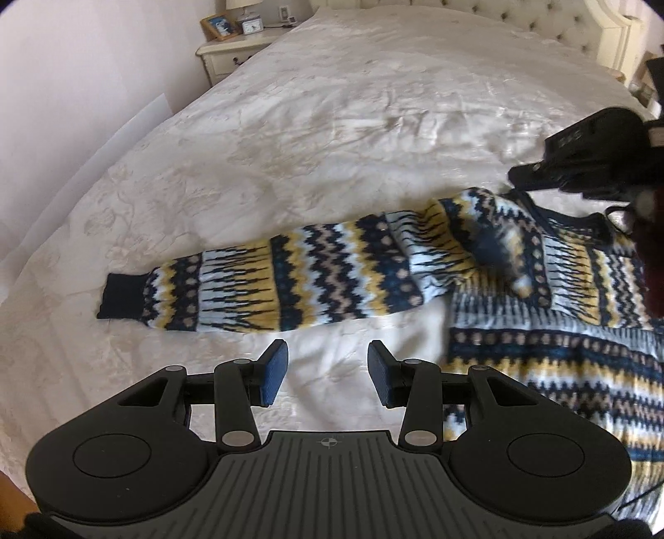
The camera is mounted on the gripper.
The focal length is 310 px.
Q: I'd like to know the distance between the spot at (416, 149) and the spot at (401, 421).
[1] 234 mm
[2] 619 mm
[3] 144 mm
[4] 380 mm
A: [4] 380 mm
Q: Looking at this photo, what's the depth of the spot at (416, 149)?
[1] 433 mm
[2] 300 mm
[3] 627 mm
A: [1] 433 mm
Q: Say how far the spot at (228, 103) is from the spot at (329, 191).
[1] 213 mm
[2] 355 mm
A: [2] 355 mm
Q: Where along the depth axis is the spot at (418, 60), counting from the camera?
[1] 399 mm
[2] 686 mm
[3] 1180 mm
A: [2] 686 mm
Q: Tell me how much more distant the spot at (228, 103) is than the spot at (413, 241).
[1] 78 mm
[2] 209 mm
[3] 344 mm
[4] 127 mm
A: [2] 209 mm
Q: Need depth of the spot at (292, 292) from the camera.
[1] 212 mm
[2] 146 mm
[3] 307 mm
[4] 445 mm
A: [3] 307 mm
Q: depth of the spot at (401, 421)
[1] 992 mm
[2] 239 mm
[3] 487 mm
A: [2] 239 mm
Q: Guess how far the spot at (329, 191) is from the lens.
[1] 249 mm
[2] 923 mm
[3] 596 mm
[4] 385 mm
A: [4] 385 mm
